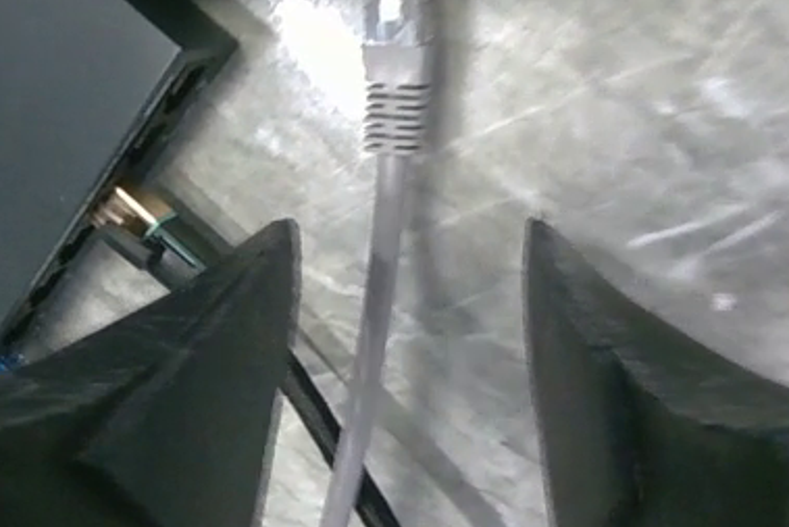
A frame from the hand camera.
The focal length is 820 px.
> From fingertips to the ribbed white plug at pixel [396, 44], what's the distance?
About 0.041 meters.
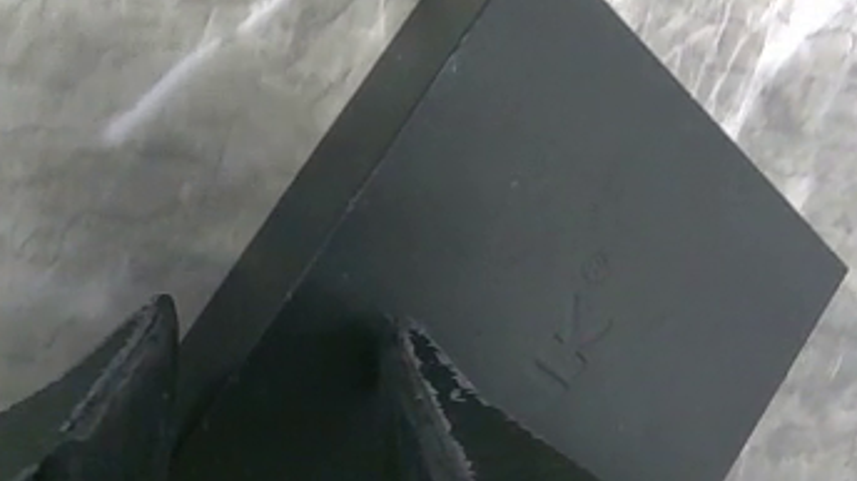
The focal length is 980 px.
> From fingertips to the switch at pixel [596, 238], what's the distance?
About 0.057 meters.
